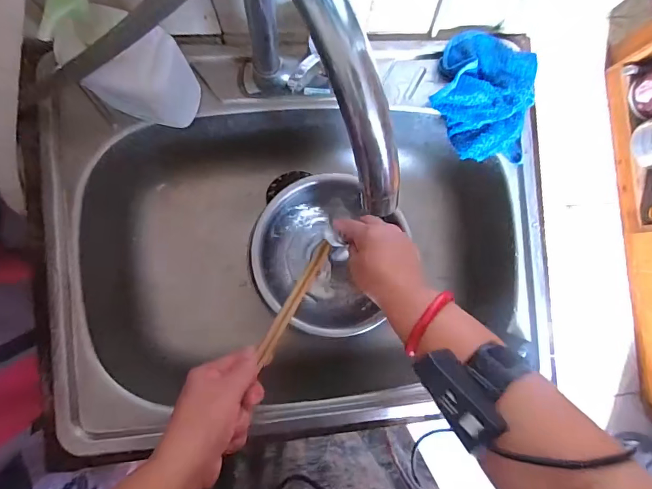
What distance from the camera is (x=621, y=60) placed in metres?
1.14

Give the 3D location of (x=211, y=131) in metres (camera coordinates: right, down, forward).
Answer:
(-0.150, -0.149, 0.546)

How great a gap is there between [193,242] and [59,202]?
0.571ft

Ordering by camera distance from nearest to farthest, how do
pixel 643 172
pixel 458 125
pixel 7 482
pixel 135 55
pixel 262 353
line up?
pixel 135 55
pixel 262 353
pixel 458 125
pixel 7 482
pixel 643 172

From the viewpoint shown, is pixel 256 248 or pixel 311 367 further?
pixel 311 367

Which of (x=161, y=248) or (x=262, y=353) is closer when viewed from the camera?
(x=262, y=353)

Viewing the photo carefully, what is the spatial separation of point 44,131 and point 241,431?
0.35 metres

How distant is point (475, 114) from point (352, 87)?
0.979ft

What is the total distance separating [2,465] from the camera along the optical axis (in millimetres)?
488

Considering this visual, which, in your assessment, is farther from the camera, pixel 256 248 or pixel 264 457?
pixel 264 457

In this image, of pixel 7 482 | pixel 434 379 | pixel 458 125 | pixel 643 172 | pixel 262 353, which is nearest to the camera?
pixel 434 379

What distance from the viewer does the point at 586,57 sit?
1.24 meters

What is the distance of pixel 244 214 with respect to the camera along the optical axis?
591mm

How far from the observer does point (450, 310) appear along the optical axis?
1.176 ft

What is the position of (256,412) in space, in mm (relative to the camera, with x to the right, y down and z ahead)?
(-74, 180, 440)

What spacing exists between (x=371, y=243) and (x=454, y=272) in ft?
0.69

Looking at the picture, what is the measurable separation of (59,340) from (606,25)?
1509 millimetres

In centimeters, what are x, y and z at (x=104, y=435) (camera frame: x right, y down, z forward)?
(-22.1, 19.2, 42.0)

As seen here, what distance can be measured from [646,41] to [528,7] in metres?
0.35

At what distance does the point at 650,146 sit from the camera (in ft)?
3.37

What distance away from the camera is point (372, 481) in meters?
0.50

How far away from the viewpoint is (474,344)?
1.083 ft

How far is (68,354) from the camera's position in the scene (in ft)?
1.38
